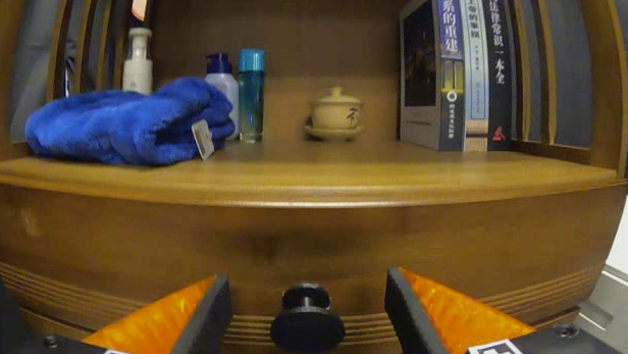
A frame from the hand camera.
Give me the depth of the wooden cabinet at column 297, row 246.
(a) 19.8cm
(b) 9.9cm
(a) 19.8cm
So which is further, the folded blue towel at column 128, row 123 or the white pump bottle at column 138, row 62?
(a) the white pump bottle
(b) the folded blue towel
(a) the white pump bottle
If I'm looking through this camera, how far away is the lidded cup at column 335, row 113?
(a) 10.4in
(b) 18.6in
(b) 18.6in
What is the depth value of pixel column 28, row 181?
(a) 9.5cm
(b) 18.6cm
(b) 18.6cm
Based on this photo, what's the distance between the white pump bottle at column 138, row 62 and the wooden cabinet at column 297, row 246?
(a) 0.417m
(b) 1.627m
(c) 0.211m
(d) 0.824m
(a) 0.417m
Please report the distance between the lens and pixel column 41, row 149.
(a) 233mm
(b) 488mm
(a) 233mm
